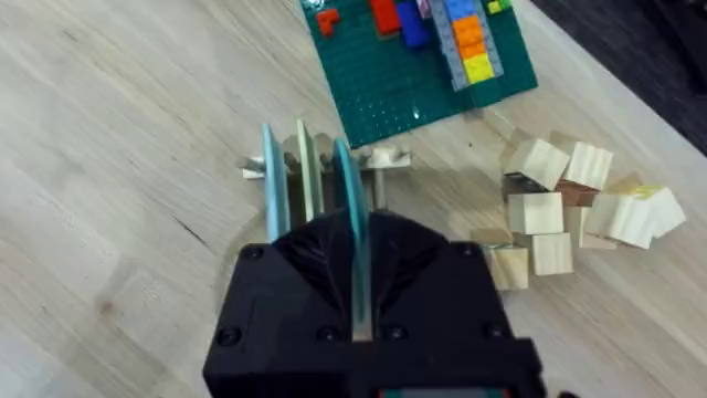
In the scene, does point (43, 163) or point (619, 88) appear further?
point (619, 88)

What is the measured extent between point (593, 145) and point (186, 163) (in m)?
0.329

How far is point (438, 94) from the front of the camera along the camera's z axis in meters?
0.322

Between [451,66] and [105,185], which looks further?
[105,185]

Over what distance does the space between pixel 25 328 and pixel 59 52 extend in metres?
0.210

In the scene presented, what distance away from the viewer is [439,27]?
10.13 inches

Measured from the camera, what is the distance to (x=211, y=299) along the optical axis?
312 mm

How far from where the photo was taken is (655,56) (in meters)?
1.316

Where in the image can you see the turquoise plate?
(354, 221)

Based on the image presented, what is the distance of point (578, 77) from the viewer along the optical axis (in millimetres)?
333

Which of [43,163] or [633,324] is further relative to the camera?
[633,324]

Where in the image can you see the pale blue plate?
[268,181]

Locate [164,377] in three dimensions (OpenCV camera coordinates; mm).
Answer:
(-149, 141, 309)

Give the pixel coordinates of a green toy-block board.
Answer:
(414, 66)

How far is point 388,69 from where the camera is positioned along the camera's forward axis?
319 millimetres

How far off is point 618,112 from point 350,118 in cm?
22.3

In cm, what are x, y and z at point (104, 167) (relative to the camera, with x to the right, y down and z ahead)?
(-19.3, -2.0, 30.7)

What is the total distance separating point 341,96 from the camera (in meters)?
0.317

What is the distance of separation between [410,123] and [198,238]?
0.616ft

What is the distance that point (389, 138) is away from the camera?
1.057 ft
